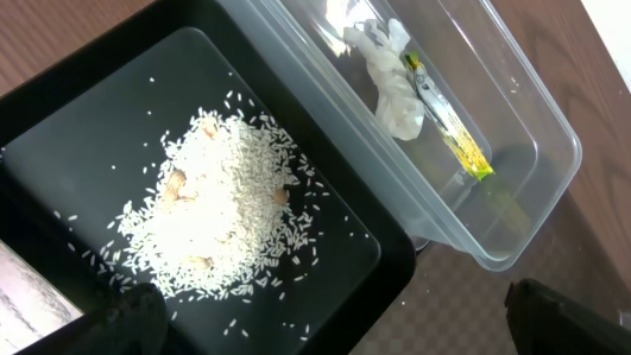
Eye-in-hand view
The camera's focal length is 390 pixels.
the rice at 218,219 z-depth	0.292 meters
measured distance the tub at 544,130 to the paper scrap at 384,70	0.136 meters
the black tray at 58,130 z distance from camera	0.260 meters
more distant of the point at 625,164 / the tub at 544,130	The point at 625,164
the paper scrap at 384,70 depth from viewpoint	0.311 meters
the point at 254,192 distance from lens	0.303 meters
